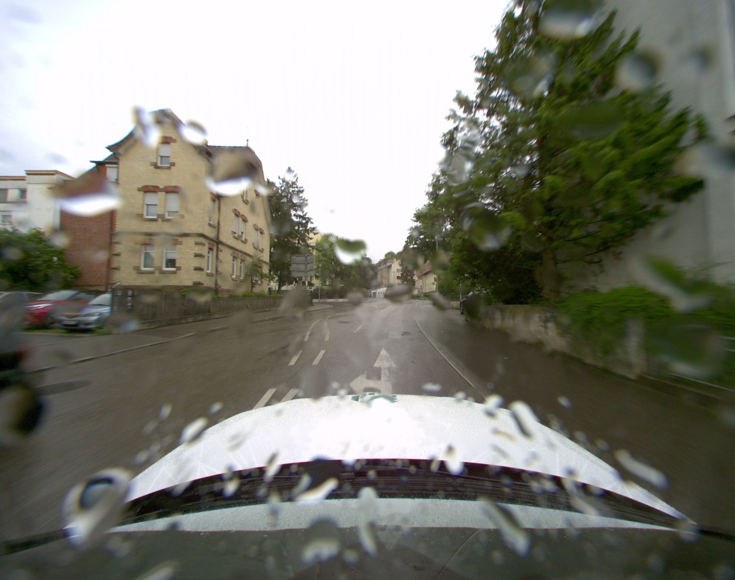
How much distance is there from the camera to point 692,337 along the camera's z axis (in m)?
4.19

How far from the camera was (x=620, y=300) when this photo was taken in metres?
4.52

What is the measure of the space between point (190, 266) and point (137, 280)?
3081 mm

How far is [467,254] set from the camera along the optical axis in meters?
10.1

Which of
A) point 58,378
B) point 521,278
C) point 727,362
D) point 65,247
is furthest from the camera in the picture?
point 65,247

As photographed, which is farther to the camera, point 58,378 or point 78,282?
point 78,282

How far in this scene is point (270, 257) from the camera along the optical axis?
32.0 metres

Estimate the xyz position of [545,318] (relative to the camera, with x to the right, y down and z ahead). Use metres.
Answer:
(4.32, 0.68, 6.74)

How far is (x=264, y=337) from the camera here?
32.0 ft

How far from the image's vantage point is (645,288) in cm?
457

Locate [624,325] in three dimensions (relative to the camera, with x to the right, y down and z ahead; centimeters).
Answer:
(421, 57, 454)

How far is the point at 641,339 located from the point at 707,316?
82cm

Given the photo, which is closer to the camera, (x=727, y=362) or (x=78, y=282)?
(x=727, y=362)

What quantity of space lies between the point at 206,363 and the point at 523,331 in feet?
26.5

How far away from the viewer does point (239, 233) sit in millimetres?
20956

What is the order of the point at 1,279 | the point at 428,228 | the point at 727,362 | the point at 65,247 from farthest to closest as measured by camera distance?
the point at 65,247
the point at 1,279
the point at 428,228
the point at 727,362

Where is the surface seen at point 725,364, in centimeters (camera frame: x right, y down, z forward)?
(531, 110, 410)

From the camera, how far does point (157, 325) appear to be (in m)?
11.2

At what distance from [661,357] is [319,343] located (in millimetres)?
7198

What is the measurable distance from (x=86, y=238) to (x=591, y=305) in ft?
76.6

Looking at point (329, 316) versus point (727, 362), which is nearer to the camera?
point (727, 362)

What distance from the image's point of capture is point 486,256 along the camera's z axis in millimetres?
9629

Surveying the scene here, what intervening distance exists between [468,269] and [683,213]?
7.05m
